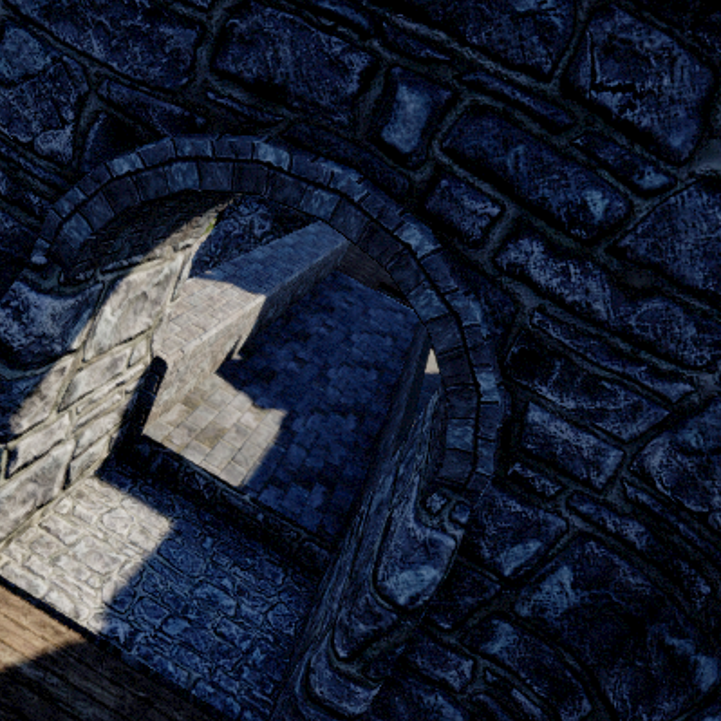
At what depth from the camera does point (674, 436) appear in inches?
135

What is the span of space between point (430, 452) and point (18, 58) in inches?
148

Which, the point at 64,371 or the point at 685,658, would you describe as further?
the point at 64,371

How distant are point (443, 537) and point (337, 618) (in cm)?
127

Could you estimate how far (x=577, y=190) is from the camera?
308 cm

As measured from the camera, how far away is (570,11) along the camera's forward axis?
2.82 m

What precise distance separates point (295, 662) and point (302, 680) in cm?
72

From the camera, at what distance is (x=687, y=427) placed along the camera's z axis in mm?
3407

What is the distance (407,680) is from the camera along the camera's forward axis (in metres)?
4.43

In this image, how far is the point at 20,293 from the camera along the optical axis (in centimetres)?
373

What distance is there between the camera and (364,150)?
320cm

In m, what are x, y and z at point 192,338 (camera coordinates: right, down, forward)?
(-2.05, -0.27, 6.88)

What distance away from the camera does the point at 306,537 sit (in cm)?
667

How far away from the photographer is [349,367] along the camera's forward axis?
35.7 ft

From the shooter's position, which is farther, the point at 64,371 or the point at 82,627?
the point at 82,627

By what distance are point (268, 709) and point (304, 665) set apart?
911 millimetres

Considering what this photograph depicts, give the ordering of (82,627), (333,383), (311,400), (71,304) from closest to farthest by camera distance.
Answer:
(71,304) < (82,627) < (311,400) < (333,383)

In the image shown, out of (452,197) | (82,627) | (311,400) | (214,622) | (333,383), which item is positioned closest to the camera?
(452,197)

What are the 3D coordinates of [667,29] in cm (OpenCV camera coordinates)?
(144, -156, 278)

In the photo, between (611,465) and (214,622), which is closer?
(611,465)

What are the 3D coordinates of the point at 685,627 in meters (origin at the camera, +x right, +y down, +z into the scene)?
(1.84, 1.52, 3.50)

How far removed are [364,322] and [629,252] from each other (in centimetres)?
1029

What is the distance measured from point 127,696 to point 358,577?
2166 millimetres
